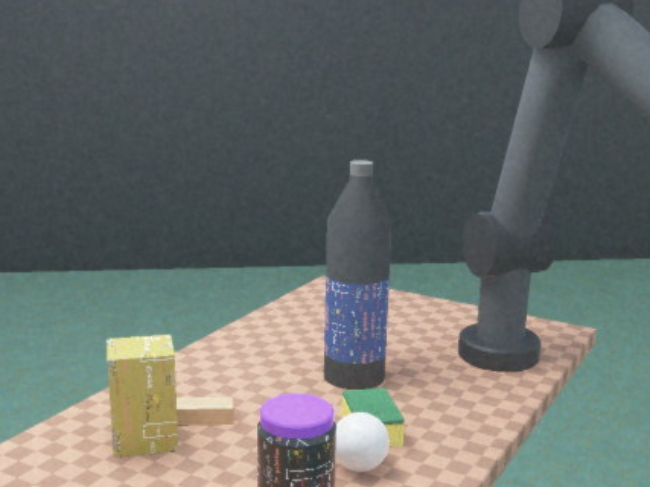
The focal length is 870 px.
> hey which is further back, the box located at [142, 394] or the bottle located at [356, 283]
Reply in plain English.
The bottle lies farther out.
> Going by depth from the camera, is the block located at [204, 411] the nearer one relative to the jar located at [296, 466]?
No.
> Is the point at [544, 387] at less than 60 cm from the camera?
No.
